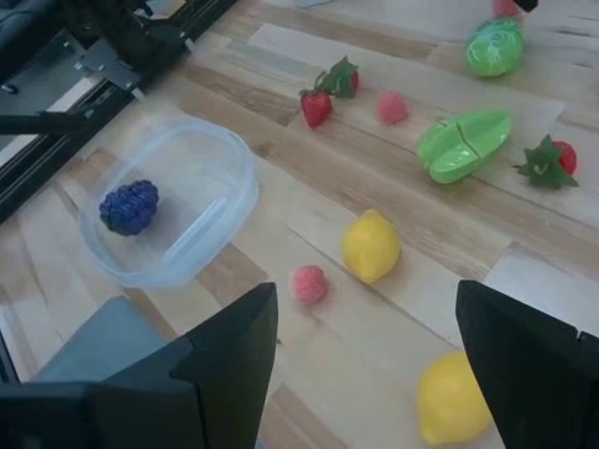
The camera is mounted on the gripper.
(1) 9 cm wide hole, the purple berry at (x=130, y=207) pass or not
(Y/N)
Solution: Y
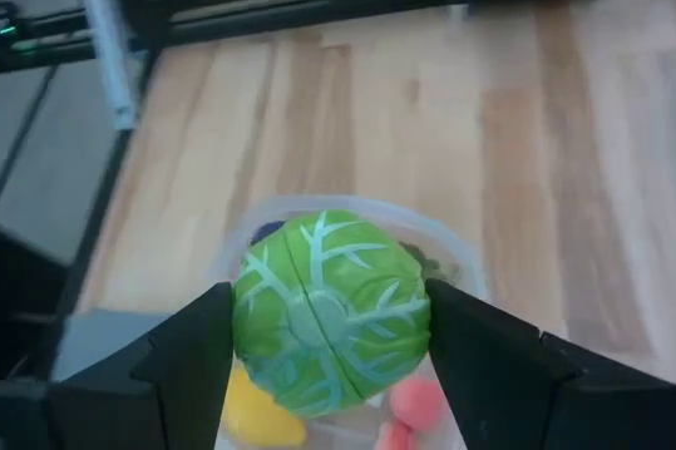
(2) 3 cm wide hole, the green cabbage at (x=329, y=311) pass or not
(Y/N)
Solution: N
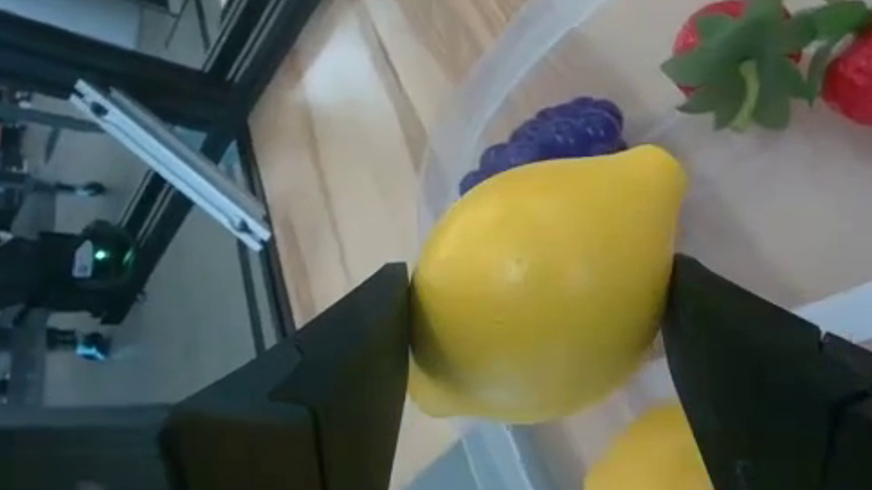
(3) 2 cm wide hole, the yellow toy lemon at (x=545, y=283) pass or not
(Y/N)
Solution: N
